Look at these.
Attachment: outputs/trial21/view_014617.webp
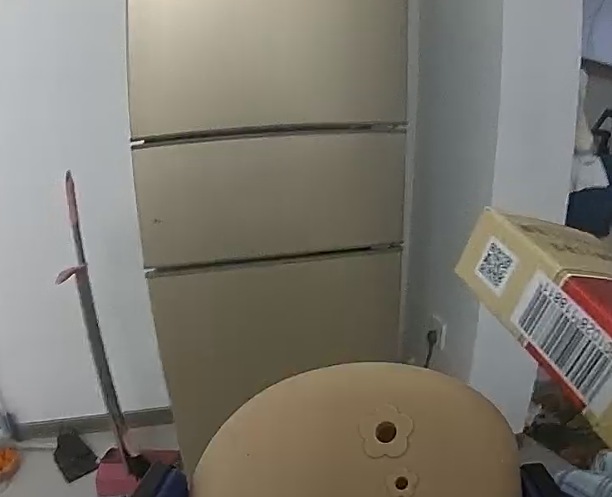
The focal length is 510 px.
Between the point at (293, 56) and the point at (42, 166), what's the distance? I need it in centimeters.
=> 85.9 cm.
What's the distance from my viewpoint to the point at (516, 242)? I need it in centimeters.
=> 12.2 cm.
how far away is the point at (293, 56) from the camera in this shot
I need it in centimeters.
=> 90.6 cm.
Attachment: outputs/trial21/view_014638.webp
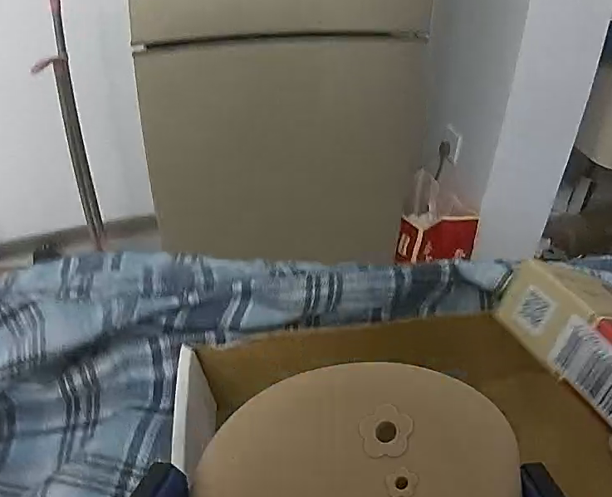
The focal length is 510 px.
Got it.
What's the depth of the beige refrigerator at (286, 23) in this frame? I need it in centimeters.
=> 83.0 cm.
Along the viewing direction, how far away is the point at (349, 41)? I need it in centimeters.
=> 86.4 cm.
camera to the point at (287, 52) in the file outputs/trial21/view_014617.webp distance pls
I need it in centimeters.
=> 90.1 cm.
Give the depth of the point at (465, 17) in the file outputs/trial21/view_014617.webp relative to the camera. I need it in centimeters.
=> 119.5 cm.
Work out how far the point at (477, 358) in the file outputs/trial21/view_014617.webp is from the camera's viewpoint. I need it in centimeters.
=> 130.7 cm.
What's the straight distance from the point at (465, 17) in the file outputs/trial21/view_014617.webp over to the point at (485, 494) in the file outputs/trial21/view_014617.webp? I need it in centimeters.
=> 133.7 cm.
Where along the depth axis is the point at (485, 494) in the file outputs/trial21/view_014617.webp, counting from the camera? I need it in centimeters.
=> 9.7 cm.
